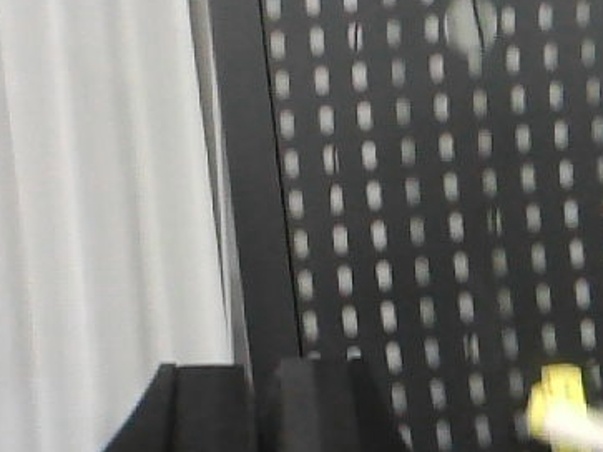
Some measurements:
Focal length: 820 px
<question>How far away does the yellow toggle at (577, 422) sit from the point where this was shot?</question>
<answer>~315 millimetres</answer>
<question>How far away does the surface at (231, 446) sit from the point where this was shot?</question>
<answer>~92 millimetres</answer>
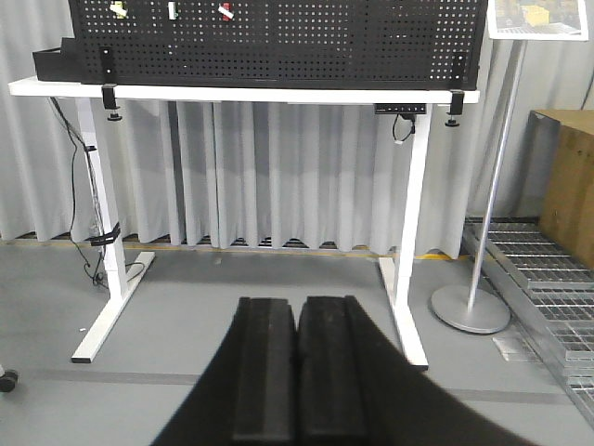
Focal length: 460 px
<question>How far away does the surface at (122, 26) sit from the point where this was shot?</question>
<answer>~1114 millimetres</answer>
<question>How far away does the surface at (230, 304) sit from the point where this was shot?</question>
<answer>~1740 millimetres</answer>
